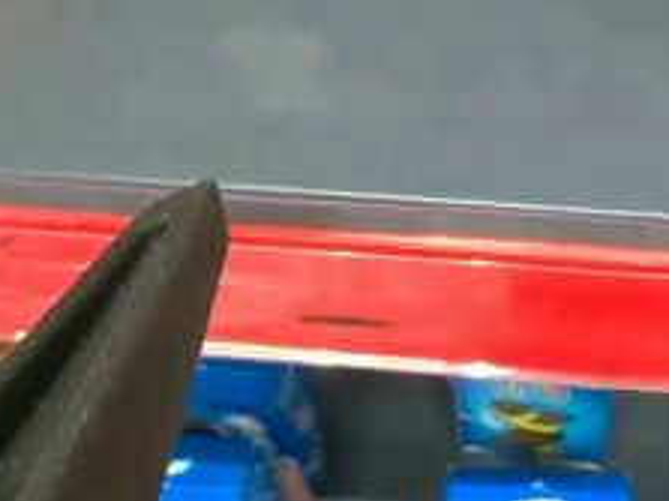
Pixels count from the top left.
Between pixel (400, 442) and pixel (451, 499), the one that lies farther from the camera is pixel (400, 442).
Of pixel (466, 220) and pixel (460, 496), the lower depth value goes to pixel (466, 220).
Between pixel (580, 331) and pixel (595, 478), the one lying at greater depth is pixel (595, 478).
